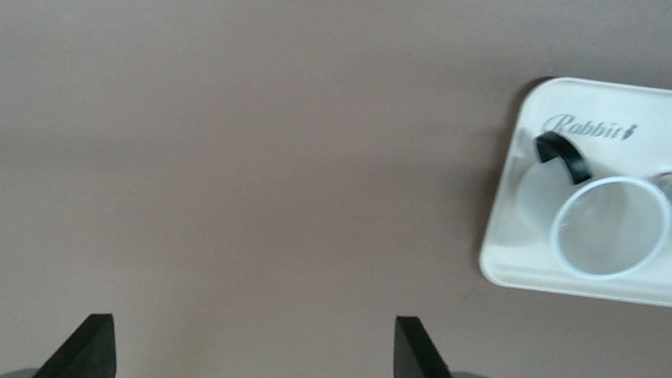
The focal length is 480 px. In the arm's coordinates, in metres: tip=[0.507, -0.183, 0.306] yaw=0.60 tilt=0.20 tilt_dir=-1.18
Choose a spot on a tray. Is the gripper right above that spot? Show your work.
Tray: pixel (616, 122)
Going straight down, the gripper lands at: (286, 133)
Error right in the image ≈ 0.315 m
Error up in the image ≈ 0.007 m
Image right, in the arm's axes = (cos(yaw), sin(yaw)) = (cos(0.60), sin(0.60)) = (0.825, 0.565)
Image up, in the arm's axes = (-sin(yaw), cos(yaw)) = (-0.565, 0.825)
Move = error right × image right + error up × image up = 0.315 × (0.825, 0.565) + 0.007 × (-0.565, 0.825) = (0.256, 0.184) m
New position = tip + move = (0.507, -0.183) + (0.256, 0.184) = (0.763, 0.001) m
Length of the move = √(0.256² + 0.184²) = 0.315 m
Lined up (within 0.02 m)? 0.315 ≥ 0.02, so no
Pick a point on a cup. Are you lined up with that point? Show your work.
Cup: pixel (605, 226)
Going straight down, the gripper lands at: (286, 133)
Error right in the image ≈ 0.306 m
Error up in the image ≈ -0.089 m
Image right, in the arm's axes = (cos(yaw), sin(yaw)) = (cos(0.60), sin(0.60)) = (0.825, 0.565)
Image up, in the arm's axes = (-sin(yaw), cos(yaw)) = (-0.565, 0.825)
Move = error right × image right + error up × image up = 0.306 × (0.825, 0.565) + (-0.089) × (-0.565, 0.825) = (0.303, 0.099) m
New position = tip + move = (0.507, -0.183) + (0.303, 0.099) = (0.810, -0.084) m
Length of the move = √(0.303² + 0.099²) = 0.319 m
Lined up (within 0.02 m)? 0.319 ≥ 0.02, so no
